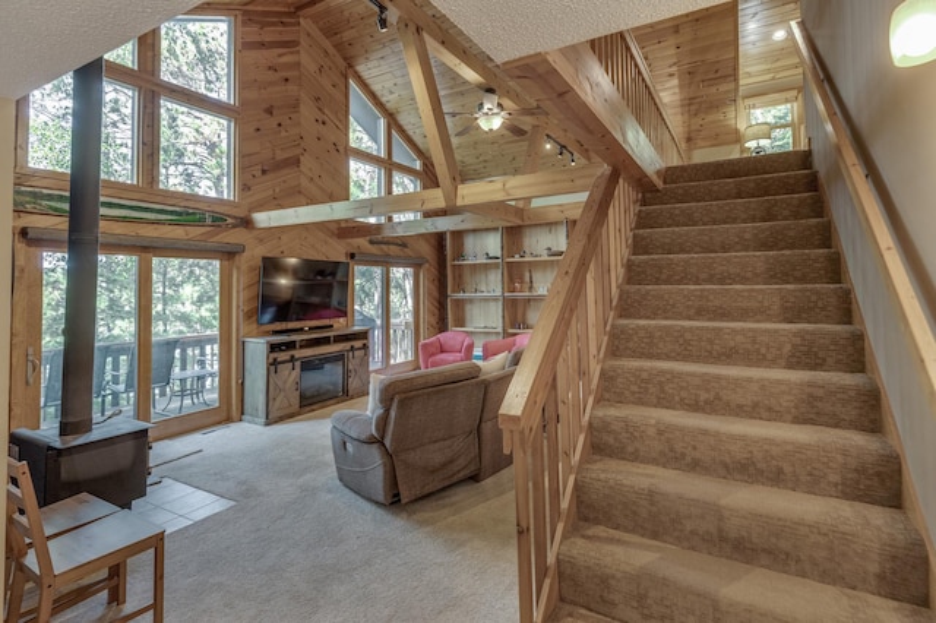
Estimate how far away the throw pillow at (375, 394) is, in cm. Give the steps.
Opposite edges: (379, 374), (371, 415)
True size ≈ 28.5 cm
Size in the image = √((379 − 371)² + (415 − 374)²) = 42 px
Focal length ≈ 470 px
Depth = focal length × true size / size in the image = 470 × 28.5 / 42 = 318.9 cm
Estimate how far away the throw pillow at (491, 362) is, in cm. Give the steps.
Opposite edges: (479, 365), (509, 354)
True size ≈ 26.2 cm
Size in the image = √((509 − 479)² + (365 − 354)²) = 32 px
Depth = focal length × true size / size in the image = 470 × 26.2 / 32 = 384.8 cm
